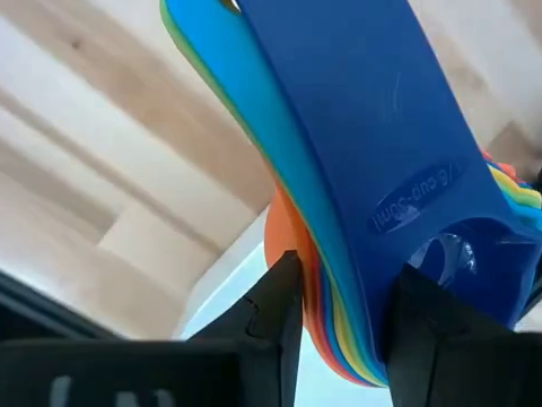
the spot at (471, 190) depth estimate ... 0.091 m
camera depth of the spot at (384, 379) ... 0.091 m
estimated depth of the spot at (488, 113) ... 0.193 m
the spot at (401, 91) camera distance ... 0.086 m
how much farther the spot at (7, 104) is than the spot at (297, 312) ... 0.082 m
distance the spot at (471, 190) to the spot at (384, 379) ... 0.053 m
depth to the spot at (455, 346) ... 0.054 m
point-to-point distance the spot at (297, 312)–the spot at (455, 346) ... 0.038 m
